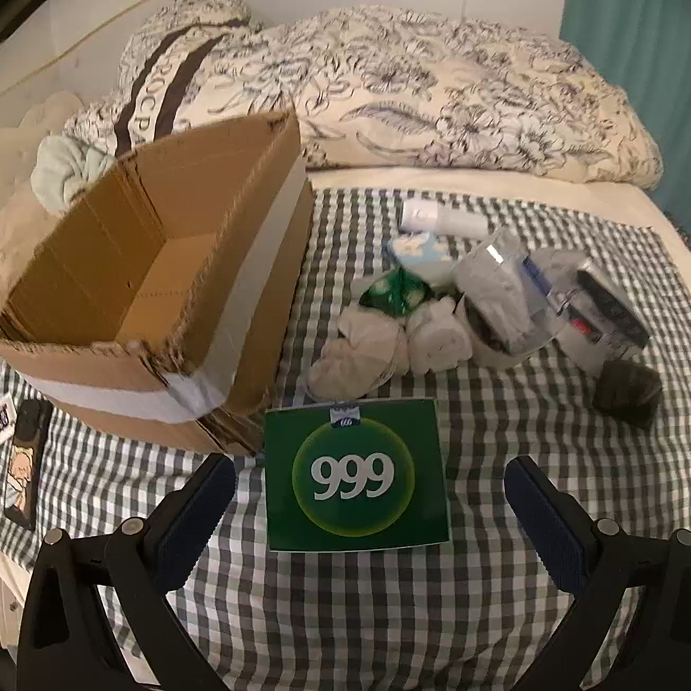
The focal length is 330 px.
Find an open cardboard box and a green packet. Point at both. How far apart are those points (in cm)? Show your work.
Open cardboard box: at (157, 264), depth ≈ 33.8 cm
Green packet: at (395, 292), depth ≈ 25.5 cm
Difference across the image ≈ 29.6 cm
Depth difference = 33.8 − 25.5 = 8.3 cm
Total distance = √(difference across the image² + depth difference²) = √(29.6² + 8.3²) = 30.7 cm
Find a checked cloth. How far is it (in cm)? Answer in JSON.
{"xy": [488, 531], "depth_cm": 20.1}
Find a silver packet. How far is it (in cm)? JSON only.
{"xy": [605, 314], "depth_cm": 23.0}
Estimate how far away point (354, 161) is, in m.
0.415
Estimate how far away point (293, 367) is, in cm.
27.1
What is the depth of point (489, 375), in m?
0.263
